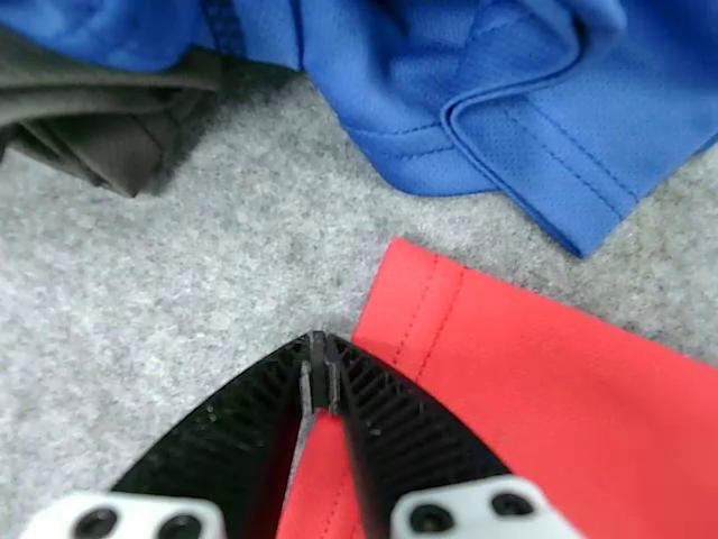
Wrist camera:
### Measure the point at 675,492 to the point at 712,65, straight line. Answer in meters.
0.100

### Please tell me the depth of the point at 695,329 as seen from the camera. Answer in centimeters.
13.0

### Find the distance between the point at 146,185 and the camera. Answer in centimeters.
12.2

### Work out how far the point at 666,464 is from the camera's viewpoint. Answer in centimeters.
12.5

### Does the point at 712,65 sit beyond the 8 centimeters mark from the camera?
yes

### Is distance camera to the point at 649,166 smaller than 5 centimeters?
no

